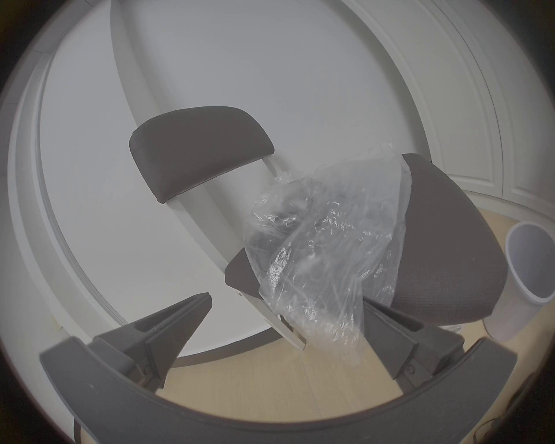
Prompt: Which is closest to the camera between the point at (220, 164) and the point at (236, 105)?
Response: Looks like the point at (220, 164).

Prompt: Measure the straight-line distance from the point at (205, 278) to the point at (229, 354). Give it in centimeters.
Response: 42.7 cm

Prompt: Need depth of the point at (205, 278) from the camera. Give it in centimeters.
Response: About 38.9 cm from the camera.

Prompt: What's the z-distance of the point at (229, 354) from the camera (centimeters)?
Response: Looks like 49.6 cm.

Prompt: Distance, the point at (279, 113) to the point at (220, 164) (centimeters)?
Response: I get 43.9 cm.

